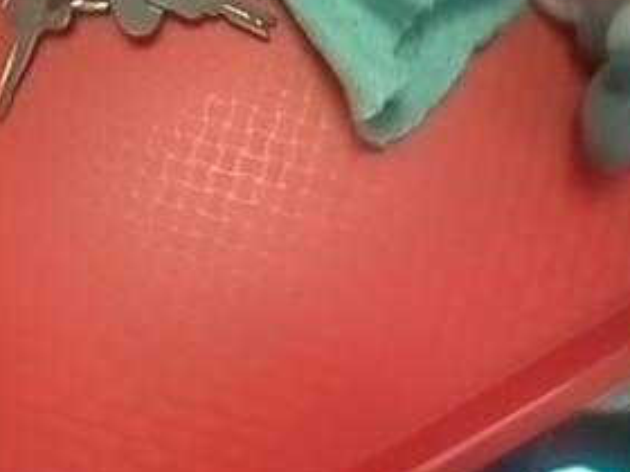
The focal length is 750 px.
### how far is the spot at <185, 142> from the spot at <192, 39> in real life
About 3.8 cm.

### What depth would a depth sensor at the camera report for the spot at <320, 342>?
About 25.6 cm.

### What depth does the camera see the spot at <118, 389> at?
About 25.0 cm.

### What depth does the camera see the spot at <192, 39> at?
About 26.7 cm.

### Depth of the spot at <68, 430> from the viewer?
About 24.7 cm.

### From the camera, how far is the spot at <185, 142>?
About 26.2 cm.

